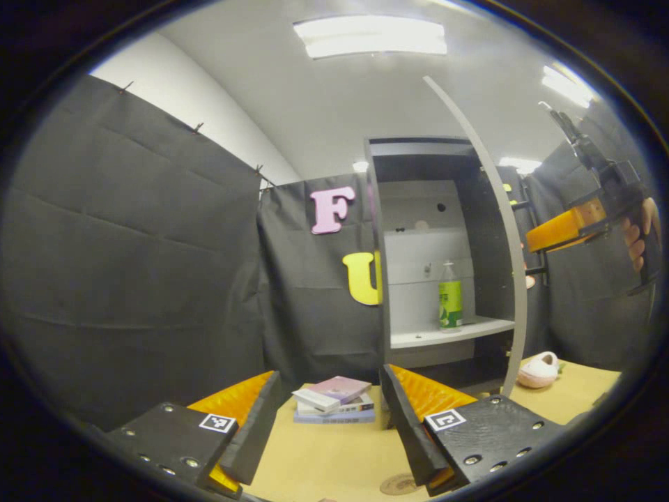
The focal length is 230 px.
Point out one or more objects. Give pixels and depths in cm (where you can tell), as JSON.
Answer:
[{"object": "round brown coaster", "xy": [398, 483]}, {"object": "cabinet", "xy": [431, 244], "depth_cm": 82.8}, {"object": "bottle", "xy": [450, 296], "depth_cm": 53.6}, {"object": "pink plush slipper", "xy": [537, 369]}, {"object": "counter", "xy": [333, 453]}]

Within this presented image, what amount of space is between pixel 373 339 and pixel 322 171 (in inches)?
136.53

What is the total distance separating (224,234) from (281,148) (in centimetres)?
267.0

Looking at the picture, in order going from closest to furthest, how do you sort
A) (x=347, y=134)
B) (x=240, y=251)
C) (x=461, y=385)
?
(x=461, y=385) < (x=240, y=251) < (x=347, y=134)

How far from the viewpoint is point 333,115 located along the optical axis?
2.45 meters

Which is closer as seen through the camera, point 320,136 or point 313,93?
point 313,93

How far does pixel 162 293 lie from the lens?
68.1cm

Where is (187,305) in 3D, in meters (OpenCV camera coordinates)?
(-0.638, 0.266, 0.787)

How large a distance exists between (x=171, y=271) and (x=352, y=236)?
1.01 meters

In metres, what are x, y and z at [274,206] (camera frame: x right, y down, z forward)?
(-0.426, -0.358, 1.509)

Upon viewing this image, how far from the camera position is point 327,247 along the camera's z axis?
4.372ft

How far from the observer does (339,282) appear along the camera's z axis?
1220 millimetres

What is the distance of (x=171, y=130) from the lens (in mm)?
747

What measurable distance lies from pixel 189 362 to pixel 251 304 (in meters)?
0.55

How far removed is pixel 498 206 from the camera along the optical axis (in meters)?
0.52

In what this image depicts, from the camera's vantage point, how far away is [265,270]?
1306mm

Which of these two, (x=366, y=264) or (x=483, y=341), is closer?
(x=483, y=341)

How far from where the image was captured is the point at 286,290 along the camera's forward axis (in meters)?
1.24
